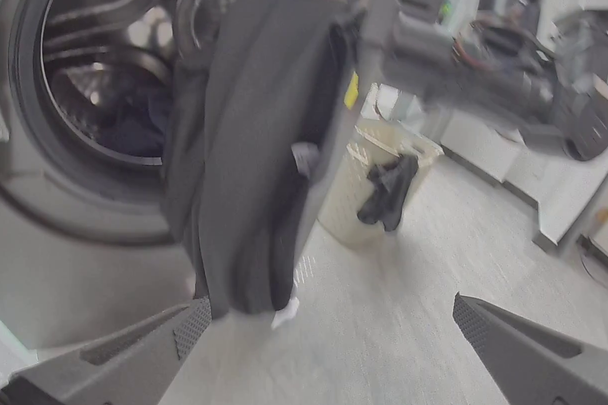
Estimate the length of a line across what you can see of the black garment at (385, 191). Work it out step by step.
Actual size ≈ 17.0 cm
Endpoints: (375, 222), (397, 158)
Size in pixels = √((397 − 375)² + (222 − 158)²) = 68 px
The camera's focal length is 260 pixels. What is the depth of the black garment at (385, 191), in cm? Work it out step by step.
Depth = focal length × actual size ÷ size in pixels = 260 × 17.0 ÷ 68 = 65.0 cm
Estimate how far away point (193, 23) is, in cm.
41.8
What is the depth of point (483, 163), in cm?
215.2
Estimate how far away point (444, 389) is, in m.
0.46
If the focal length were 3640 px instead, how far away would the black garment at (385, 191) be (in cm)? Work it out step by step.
Depth = focal length × actual size ÷ size in pixels = 3640 × 17.0 ÷ 68 = 910.0 cm
